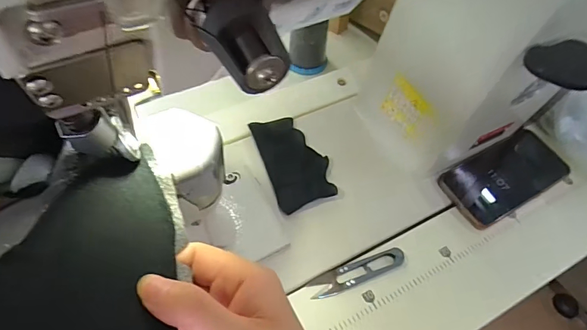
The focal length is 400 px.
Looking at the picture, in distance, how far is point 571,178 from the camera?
1.575 ft

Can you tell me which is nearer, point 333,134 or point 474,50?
point 474,50

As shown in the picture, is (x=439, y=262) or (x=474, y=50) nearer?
(x=474, y=50)

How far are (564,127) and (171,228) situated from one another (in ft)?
1.52

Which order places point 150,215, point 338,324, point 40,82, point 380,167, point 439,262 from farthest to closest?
point 380,167
point 439,262
point 338,324
point 150,215
point 40,82

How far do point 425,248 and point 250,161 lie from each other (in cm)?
21.0

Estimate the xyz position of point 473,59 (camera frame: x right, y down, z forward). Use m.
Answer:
(0.152, -0.089, 0.341)

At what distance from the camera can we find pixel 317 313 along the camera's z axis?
0.38m

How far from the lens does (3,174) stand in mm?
304

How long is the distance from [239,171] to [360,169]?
136mm

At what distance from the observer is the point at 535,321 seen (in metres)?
1.20

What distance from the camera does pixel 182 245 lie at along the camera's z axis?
227 millimetres

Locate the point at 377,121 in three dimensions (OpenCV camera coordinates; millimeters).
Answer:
(96, -50, 464)

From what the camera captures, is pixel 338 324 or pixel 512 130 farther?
pixel 512 130

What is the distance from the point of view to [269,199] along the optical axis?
1.410 ft

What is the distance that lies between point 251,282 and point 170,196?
71 millimetres

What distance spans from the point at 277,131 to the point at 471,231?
0.24 m

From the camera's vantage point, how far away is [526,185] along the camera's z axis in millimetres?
534

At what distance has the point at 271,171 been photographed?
44.2cm

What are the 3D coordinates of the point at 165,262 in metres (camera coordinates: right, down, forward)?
(-0.069, 0.052, 0.217)

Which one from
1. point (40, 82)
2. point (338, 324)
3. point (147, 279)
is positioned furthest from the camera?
point (338, 324)

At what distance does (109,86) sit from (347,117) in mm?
349

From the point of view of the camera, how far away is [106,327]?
18.8cm
